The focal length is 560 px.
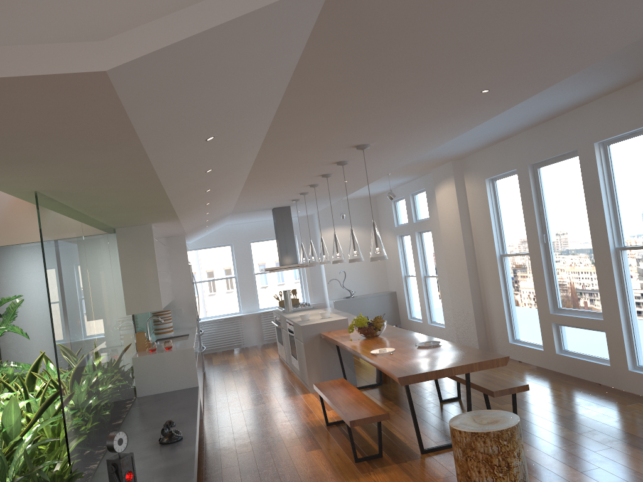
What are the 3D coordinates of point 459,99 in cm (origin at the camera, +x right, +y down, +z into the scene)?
(90, -92, 362)

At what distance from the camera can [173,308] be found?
8.71 meters

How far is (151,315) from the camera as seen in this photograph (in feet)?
28.3

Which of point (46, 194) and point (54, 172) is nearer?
point (54, 172)

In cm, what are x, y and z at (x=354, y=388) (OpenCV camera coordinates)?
(31, 136, 516)

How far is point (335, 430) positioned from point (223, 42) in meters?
4.17

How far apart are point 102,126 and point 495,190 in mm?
5870

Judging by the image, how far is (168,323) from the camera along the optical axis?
794 centimetres

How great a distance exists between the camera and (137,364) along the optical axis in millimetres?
6182

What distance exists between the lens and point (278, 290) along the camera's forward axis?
11.8m

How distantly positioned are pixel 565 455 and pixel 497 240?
3625 mm

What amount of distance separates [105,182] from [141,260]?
300 cm

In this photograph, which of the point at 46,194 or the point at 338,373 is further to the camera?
the point at 338,373

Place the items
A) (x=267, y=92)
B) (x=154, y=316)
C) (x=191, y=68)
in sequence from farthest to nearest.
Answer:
1. (x=154, y=316)
2. (x=267, y=92)
3. (x=191, y=68)

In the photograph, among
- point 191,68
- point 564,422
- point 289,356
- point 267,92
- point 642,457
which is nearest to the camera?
point 191,68

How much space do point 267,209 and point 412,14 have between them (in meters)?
7.21

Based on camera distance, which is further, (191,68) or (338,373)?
(338,373)

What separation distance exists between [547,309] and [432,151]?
2.25 meters

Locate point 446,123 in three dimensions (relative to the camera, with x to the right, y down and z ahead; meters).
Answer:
(0.96, -0.91, 4.31)

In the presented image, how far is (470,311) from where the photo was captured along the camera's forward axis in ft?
25.7

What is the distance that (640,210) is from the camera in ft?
16.1

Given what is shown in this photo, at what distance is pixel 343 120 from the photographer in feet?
12.3

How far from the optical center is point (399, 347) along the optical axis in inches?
203
